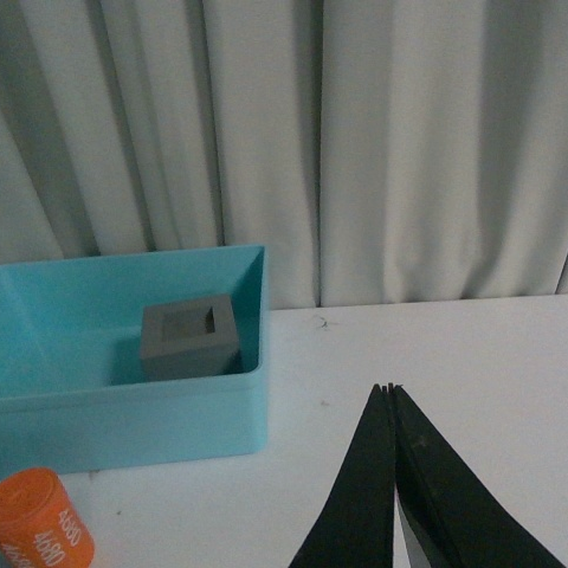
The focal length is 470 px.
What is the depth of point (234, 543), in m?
0.36
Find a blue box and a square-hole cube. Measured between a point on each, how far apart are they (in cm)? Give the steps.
Blue box: at (18, 366), depth ≈ 53.4 cm
Square-hole cube: at (189, 337), depth ≈ 43.9 cm
Gap across the image ≈ 23.0 cm
Depth gap = 53.4 - 43.9 = 9.5 cm
Straight-line distance = √(gap across the image² + depth gap²) = √(23.0² + 9.5²) = 24.9 cm
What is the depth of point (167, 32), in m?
0.43
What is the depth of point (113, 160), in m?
0.50
